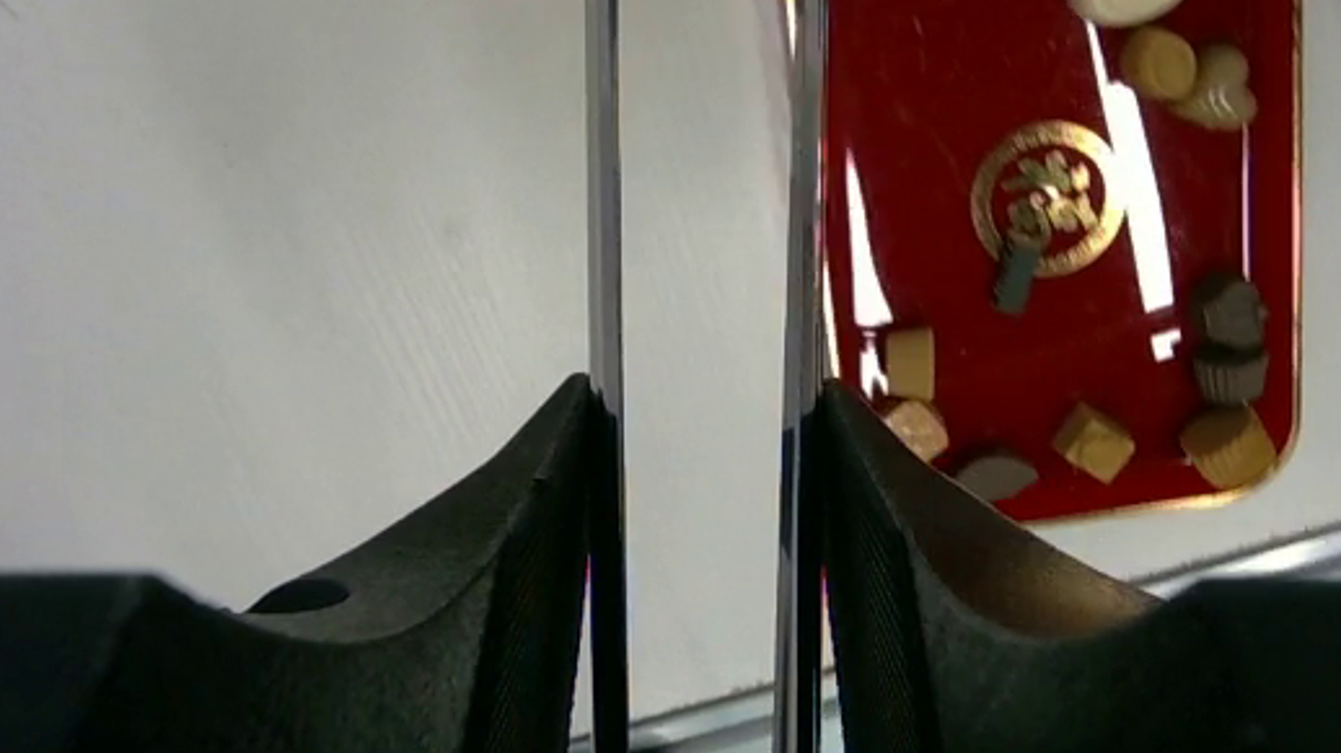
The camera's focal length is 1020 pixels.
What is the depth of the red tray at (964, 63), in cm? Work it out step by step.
Real size ≈ 16.1 cm
Edges: (827, 168), (1298, 168)
Size in the image = 1298 − 827 = 471 px
Distance from the camera = focal length × real size / size in the image = 1020 × 16.1 / 471 = 34.9 cm
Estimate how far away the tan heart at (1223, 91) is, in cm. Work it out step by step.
Real size ≈ 2.6 cm
Edges: (1205, 127), (1242, 56)
Size in the image = √((1242 − 1205)² + (127 − 56)²) = 80 px
Distance from the camera = focal length × real size / size in the image = 1020 × 2.6 / 80 = 33.1 cm
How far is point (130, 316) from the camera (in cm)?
37.3
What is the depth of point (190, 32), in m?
0.346
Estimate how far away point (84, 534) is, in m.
0.395
